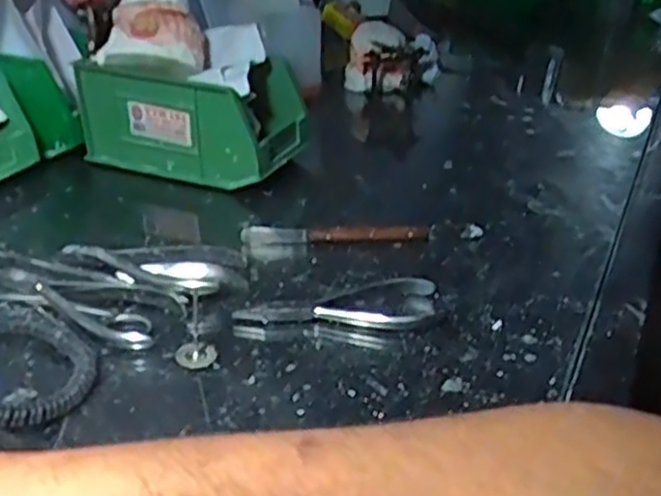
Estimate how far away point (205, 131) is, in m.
0.600
